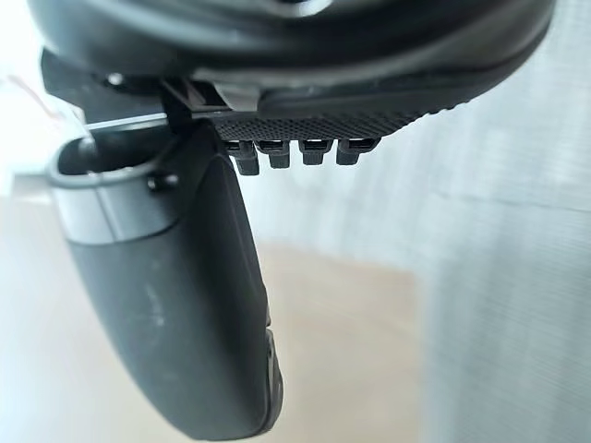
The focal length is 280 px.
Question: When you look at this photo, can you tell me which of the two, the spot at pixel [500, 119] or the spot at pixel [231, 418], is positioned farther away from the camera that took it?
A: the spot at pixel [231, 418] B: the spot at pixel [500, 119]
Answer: B

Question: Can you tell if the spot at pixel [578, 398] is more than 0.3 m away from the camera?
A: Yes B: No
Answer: A

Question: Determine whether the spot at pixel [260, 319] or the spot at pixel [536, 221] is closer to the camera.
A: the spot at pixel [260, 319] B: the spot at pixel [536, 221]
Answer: A

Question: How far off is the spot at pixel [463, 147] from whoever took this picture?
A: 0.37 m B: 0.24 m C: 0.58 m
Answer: C

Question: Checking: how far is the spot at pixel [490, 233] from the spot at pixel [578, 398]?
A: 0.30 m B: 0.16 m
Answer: A

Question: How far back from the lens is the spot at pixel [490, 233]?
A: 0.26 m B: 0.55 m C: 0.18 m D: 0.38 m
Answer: B

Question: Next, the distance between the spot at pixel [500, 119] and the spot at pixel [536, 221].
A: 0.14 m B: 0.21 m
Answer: B

